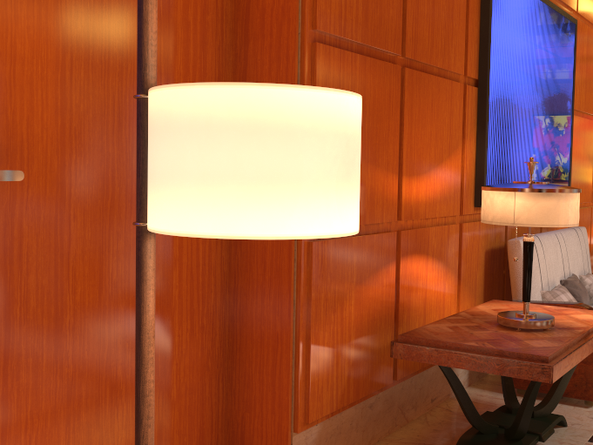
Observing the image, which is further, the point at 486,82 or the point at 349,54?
the point at 486,82

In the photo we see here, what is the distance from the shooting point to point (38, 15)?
2.44 meters

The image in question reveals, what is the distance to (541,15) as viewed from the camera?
5318 millimetres

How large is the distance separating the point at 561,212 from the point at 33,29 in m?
2.29

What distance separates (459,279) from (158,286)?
2131 mm

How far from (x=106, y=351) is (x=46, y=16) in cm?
114

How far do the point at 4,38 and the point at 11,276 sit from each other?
0.72 meters

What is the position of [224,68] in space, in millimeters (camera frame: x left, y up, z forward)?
(296, 634, 3186)

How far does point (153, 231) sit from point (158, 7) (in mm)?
2019

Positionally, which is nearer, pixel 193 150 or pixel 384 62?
pixel 193 150

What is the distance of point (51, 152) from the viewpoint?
251 cm

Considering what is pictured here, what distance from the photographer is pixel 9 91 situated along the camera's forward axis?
237 centimetres

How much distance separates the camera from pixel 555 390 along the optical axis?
389 cm

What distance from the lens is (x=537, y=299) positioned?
4708 mm

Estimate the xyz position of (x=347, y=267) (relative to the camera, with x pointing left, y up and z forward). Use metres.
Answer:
(-0.22, -0.20, 3.36)

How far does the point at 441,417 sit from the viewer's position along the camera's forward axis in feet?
13.7

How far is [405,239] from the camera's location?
3.83 m

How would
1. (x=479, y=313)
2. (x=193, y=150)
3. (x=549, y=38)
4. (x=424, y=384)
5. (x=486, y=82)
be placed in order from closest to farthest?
1. (x=193, y=150)
2. (x=479, y=313)
3. (x=424, y=384)
4. (x=486, y=82)
5. (x=549, y=38)

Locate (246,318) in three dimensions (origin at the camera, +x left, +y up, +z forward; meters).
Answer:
(0.21, -0.40, 3.24)

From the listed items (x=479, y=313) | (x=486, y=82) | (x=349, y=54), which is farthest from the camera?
(x=486, y=82)

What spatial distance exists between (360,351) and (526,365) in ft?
2.52

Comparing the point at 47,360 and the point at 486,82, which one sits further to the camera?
the point at 486,82

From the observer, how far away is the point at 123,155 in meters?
2.76
